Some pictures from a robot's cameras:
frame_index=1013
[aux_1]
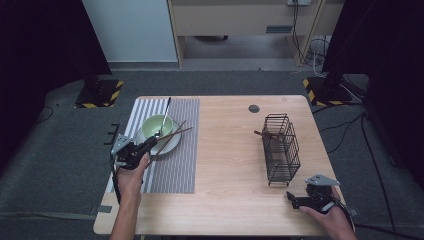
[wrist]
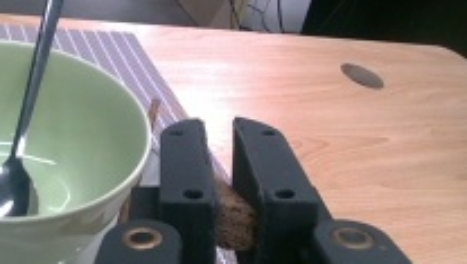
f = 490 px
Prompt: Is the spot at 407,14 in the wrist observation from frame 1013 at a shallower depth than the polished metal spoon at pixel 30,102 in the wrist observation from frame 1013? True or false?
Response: False

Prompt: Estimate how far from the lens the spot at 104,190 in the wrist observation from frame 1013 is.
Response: That's 0.225 meters.

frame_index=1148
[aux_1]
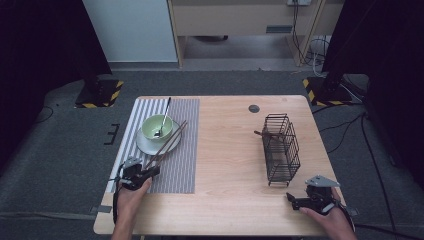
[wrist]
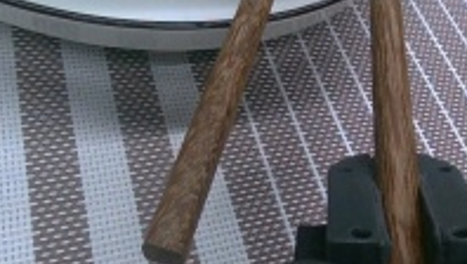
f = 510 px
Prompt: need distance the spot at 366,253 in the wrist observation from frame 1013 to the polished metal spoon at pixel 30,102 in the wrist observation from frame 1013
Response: 0.195 meters or so.

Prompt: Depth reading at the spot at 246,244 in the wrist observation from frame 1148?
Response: Approximately 0.127 meters.

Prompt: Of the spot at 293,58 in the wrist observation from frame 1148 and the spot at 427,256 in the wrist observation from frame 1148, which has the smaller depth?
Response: The spot at 427,256 in the wrist observation from frame 1148 is nearer the lens.

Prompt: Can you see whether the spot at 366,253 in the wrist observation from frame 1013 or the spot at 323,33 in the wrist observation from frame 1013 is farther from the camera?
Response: The spot at 323,33 in the wrist observation from frame 1013, by depth.

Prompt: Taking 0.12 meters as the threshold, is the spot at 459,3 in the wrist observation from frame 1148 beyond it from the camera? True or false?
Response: True

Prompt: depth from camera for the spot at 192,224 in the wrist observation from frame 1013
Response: Approximately 0.077 meters.

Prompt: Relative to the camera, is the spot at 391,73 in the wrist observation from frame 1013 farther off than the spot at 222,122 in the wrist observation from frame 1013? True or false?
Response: True

